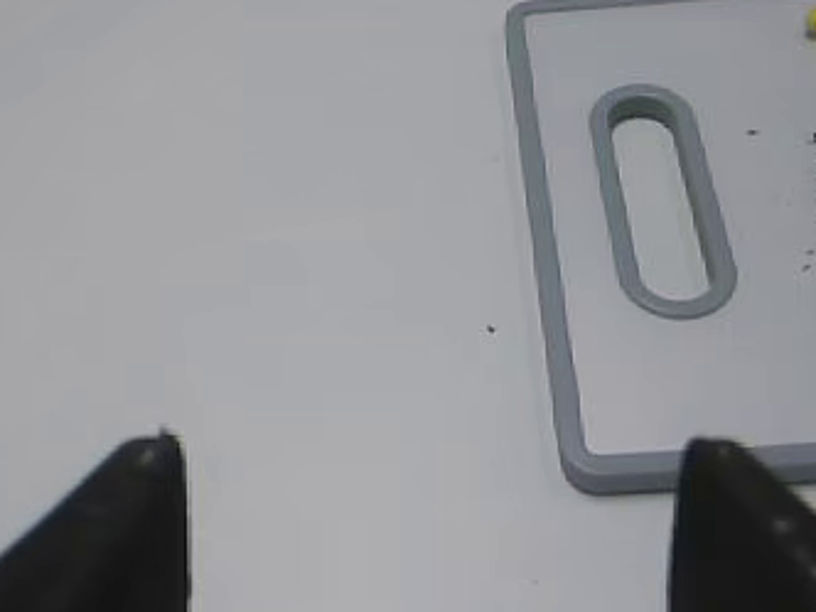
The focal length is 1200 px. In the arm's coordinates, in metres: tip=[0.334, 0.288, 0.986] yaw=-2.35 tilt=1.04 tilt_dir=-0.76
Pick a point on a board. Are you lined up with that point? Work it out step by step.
Board: at (549, 271)
Where the gripper would land, going straight down: below the image
Gap right in the image ≈ 0.039 m
Gap up in the image ≈ 0.201 m
Image right, in the arm's axes = (cos(yaw), sin(yaw)) = (cos(-2.35), sin(-2.35)) = (-0.703, -0.711)
Image up, in the arm's axes = (-sin(yaw), cos(yaw)) = (0.711, -0.703)
Move = gap right * image right + gap up * image up = 0.039 * (-0.703, -0.711) + 0.201 * (0.711, -0.703) = (0.115, -0.169) m
New position = tip + move = (0.334, 0.288) + (0.115, -0.169) = (0.449, 0.119) m
Distance to move = sqrt(0.115^2 + (-0.169)^2) = 0.204 m
Lined up (within 0.02 m)? 0.204 >= 0.02, so no
